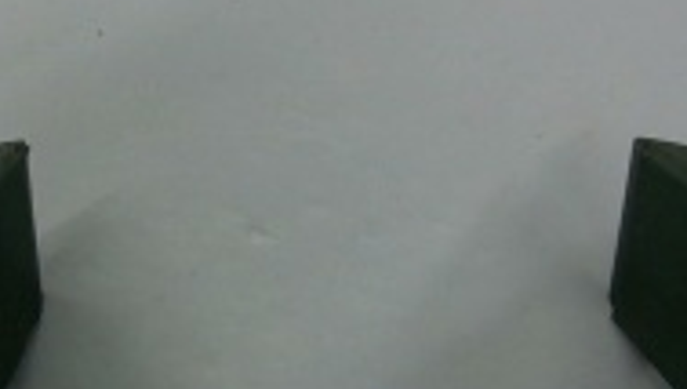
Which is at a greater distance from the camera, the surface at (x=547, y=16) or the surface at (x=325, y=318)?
the surface at (x=547, y=16)
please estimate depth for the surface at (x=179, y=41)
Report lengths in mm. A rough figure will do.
roughly 120 mm
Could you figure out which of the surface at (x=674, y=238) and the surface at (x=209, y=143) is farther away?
the surface at (x=209, y=143)
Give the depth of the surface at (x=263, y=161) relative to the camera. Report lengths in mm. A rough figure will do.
roughly 113 mm
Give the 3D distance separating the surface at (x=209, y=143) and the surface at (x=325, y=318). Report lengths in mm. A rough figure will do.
roughly 30 mm
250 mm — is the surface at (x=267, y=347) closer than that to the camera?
yes
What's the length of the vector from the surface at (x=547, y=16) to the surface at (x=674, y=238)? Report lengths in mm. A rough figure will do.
roughly 56 mm
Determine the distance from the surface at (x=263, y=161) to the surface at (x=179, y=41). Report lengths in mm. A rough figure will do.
roughly 25 mm
